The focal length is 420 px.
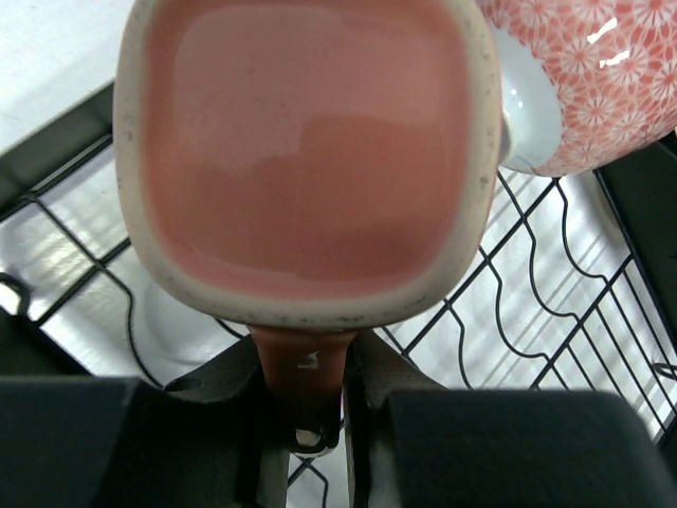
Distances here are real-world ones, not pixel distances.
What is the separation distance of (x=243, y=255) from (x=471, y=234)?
3.5cm

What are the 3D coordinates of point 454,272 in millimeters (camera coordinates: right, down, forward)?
(18, 2, 65)

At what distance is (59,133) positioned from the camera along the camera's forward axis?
0.117m

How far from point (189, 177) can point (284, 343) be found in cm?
3.3

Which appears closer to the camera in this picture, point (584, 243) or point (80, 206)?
point (80, 206)

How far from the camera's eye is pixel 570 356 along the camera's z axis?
298mm

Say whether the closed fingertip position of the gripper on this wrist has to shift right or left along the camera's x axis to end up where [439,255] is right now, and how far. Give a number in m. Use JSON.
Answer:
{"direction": "right", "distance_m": 0.022}

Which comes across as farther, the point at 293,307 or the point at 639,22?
the point at 639,22

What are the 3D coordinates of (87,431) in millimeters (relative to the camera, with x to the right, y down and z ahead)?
(-19, 13, 31)

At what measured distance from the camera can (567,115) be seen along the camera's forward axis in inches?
5.85

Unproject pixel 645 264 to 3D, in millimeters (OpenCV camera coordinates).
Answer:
(214, 5, 284)

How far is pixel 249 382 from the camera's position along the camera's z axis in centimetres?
7.6

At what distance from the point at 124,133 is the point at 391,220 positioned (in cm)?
4.3

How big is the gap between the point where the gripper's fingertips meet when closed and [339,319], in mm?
86

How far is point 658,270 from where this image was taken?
0.280 metres

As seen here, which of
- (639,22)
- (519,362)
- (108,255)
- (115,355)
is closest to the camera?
(639,22)

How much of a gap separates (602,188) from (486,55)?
257mm

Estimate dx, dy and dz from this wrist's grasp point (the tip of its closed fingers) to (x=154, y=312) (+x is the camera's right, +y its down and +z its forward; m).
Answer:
(-0.069, 0.005, 0.020)

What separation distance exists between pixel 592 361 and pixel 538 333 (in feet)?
0.250

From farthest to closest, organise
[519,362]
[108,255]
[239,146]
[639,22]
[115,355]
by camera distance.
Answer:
1. [519,362]
2. [115,355]
3. [108,255]
4. [639,22]
5. [239,146]

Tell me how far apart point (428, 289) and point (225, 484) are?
0.039 meters

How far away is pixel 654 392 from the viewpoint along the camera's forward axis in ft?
1.140

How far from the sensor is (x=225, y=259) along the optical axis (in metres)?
0.065

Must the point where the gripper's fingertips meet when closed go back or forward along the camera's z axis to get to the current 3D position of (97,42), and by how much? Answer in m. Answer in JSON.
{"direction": "forward", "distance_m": 0.019}

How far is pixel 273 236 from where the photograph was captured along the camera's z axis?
64 millimetres

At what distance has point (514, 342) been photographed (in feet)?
0.866

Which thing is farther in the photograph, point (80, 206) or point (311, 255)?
point (80, 206)
